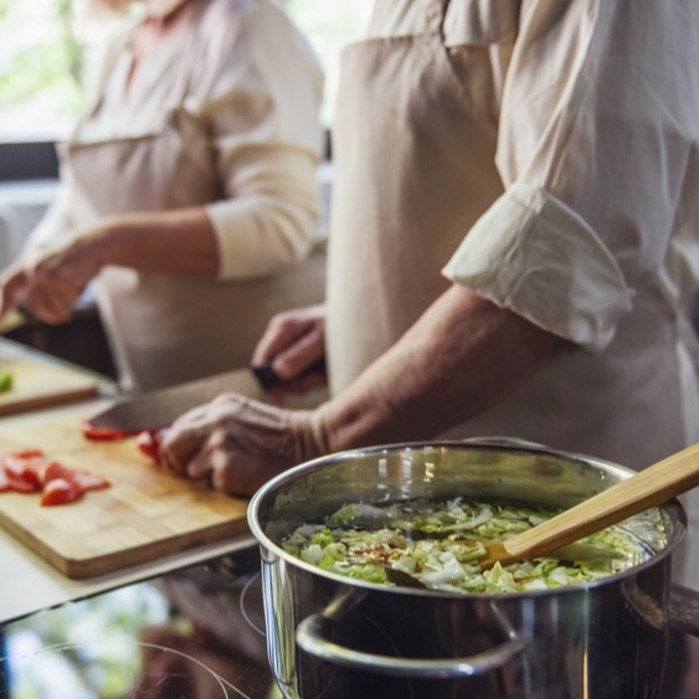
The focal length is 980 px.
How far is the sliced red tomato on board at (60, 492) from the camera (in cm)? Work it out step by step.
Edge pixels: (40, 496), (85, 491)
Real span ≈ 5.5 cm
Apparent span = √((85 − 40)² + (496 − 491)²) = 45 px
Depth = focal length × real span ÷ apparent span = 980 × 5.5 ÷ 45 = 119.8 cm
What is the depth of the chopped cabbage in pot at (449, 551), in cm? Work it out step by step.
Edge pixels: (289, 534), (649, 556)
Real span ≈ 25.3 cm
Apparent span = √((649 − 289)² + (556 − 534)²) = 361 px
Depth = focal length × real span ÷ apparent span = 980 × 25.3 ÷ 361 = 68.7 cm
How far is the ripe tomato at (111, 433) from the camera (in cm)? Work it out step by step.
Edge pixels: (83, 424), (132, 435)
Real span ≈ 7.4 cm
Apparent span = √((132 − 83)² + (435 − 424)²) = 50 px
Depth = focal length × real span ÷ apparent span = 980 × 7.4 ÷ 50 = 145.0 cm
